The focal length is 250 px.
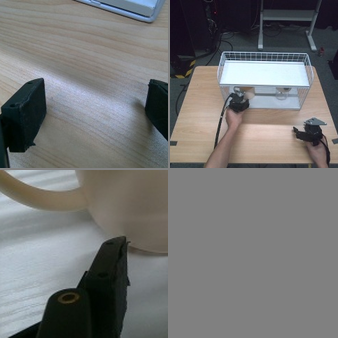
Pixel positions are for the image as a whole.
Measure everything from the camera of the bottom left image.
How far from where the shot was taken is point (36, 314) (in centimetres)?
11.6

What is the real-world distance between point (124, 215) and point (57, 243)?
0.177ft

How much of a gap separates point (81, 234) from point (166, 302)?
0.055 meters

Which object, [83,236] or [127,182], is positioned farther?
[83,236]

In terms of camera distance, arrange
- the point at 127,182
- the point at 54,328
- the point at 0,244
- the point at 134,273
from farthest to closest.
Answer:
1. the point at 0,244
2. the point at 134,273
3. the point at 127,182
4. the point at 54,328

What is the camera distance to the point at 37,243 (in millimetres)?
134

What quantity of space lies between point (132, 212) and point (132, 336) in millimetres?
52

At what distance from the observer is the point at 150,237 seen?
90 millimetres

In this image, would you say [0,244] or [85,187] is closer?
[85,187]

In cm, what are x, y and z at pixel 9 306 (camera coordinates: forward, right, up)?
(12.1, -3.1, -2.3)

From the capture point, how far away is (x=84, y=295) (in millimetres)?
68

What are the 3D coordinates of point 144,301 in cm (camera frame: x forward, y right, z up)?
(10.8, 2.7, -2.1)

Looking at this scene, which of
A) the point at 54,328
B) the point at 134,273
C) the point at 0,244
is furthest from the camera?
the point at 0,244

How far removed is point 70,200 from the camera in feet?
0.323

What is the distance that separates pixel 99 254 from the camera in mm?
82

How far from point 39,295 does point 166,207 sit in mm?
70

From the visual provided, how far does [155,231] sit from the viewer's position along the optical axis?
87 mm

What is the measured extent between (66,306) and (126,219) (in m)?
0.038

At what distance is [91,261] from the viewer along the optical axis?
12.2 centimetres

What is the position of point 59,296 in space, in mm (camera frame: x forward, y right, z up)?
(69, -6, -11)

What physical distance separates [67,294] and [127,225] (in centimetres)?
3.5

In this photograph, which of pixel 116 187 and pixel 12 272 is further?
pixel 12 272

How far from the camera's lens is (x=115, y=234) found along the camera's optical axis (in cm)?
9.9
